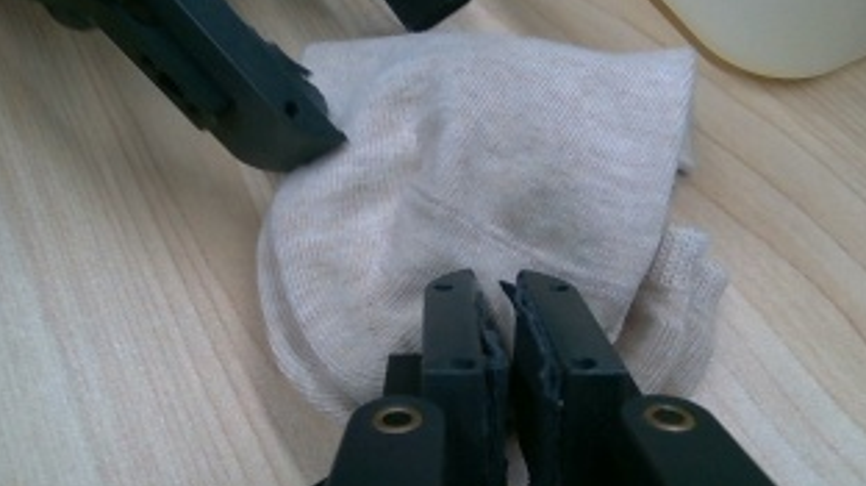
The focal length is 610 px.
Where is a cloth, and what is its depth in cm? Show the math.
Pixel: (498, 173)
Edge pixels: (261, 233), (668, 206)
Apparent size = √((668 − 261)² + (233 − 206)²) = 408 px
Physical size ≈ 6.7 cm
Distance = focal length × physical size ÷ apparent size = 610 × 6.7 ÷ 408 = 10.0 cm
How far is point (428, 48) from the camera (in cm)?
10.5
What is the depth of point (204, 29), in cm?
10.0
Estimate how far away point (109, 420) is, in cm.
11.2
